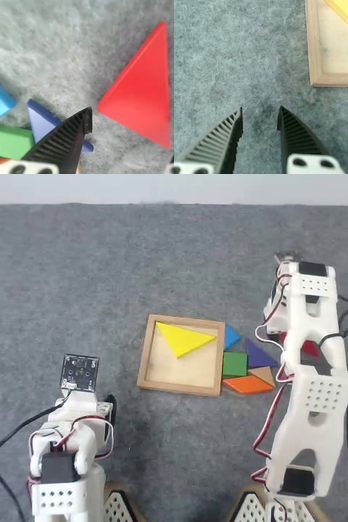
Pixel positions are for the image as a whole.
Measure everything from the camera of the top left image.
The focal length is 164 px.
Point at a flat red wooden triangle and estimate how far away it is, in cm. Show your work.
Pixel: (143, 98)
Opposite edges: (110, 87), (168, 85)
Size in pixels = √((168 − 110)² + (87 − 85)²) = 58 px
Physical size ≈ 3.8 cm
Depth = focal length × physical size / size in pixels = 164 × 3.8 / 58 = 10.7 cm
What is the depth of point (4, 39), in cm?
10.3
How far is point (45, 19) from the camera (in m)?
0.095
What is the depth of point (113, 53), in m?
0.103
